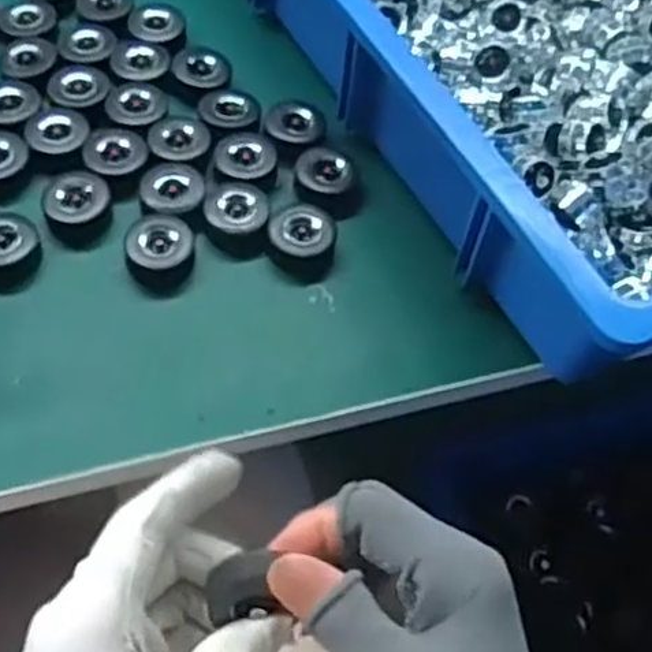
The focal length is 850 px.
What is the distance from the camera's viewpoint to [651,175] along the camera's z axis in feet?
1.356

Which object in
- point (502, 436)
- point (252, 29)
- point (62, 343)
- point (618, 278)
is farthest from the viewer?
point (502, 436)

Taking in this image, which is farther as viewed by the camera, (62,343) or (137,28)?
(137,28)

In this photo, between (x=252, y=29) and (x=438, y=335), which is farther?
(x=252, y=29)

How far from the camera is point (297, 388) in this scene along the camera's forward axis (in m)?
0.436

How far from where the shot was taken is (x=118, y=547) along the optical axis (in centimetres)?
31.3

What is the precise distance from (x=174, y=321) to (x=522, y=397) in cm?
34.2

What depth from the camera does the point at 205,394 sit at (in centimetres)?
42.9

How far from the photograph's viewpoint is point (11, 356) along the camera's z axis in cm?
42.7

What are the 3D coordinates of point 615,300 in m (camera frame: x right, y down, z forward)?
(0.125, -0.011, 0.374)

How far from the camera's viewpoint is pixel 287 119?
19.97 inches

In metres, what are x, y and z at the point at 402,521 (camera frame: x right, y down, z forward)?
(0.029, 0.075, 0.333)

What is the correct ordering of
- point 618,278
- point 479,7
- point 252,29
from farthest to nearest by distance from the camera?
1. point 252,29
2. point 479,7
3. point 618,278

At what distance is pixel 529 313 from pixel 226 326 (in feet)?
0.520

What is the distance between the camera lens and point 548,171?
0.412 meters

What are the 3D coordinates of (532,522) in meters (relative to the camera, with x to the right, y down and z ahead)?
(0.158, 0.150, 0.671)

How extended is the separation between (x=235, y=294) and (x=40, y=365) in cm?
10.8

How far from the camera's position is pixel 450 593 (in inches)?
12.34

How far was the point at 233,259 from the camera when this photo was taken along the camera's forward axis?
1.535 feet

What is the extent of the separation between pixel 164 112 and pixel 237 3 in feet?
0.446

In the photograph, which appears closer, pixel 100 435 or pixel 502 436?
pixel 100 435

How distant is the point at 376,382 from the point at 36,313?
7.18 inches

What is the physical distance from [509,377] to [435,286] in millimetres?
64
